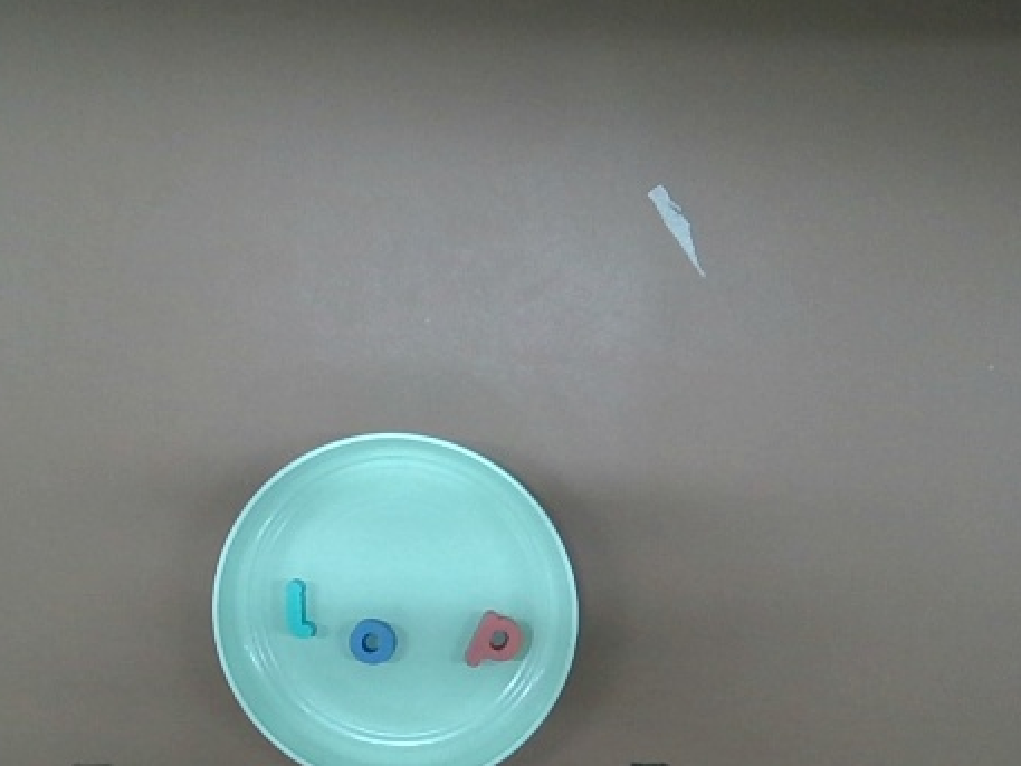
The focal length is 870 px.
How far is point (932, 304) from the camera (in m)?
0.459
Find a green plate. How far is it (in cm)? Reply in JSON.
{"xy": [401, 530], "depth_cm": 48.3}
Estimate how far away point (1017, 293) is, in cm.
45.5
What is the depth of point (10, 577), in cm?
50.5
